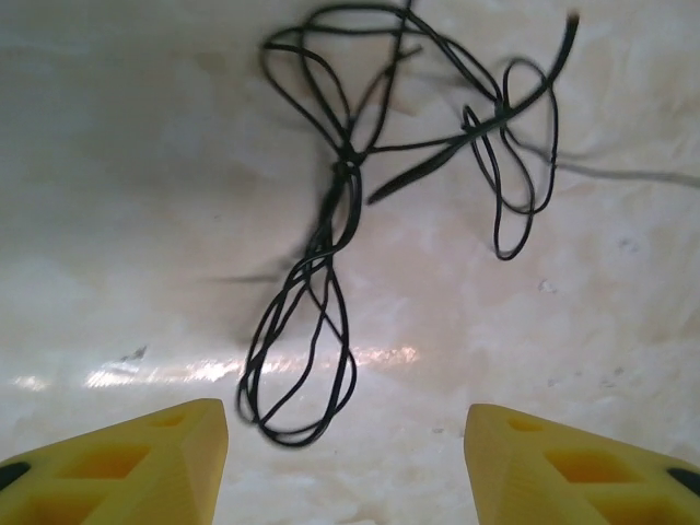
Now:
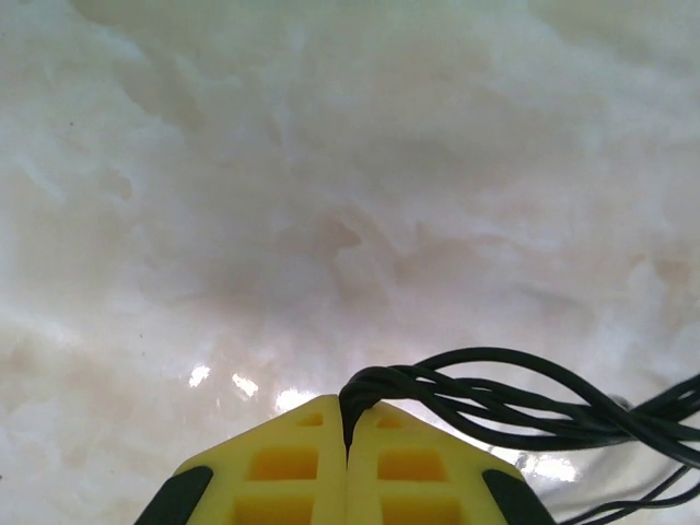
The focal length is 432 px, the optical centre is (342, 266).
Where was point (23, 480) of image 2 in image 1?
out of view
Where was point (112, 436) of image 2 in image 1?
out of view
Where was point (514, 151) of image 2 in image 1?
out of view
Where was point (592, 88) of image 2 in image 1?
out of view
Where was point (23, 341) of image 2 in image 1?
out of view
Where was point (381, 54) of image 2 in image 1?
out of view
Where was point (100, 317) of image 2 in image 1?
out of view
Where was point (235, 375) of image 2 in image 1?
out of view
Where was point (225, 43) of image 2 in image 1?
out of view
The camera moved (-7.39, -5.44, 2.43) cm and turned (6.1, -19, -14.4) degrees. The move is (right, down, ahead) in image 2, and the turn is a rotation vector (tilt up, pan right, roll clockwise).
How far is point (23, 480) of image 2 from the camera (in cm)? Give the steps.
In image 1: out of view, so can't triangulate
Estimated depth: about 14.5 cm
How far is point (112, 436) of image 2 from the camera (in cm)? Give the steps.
In image 1: out of view, so can't triangulate
Estimated depth: about 14.0 cm
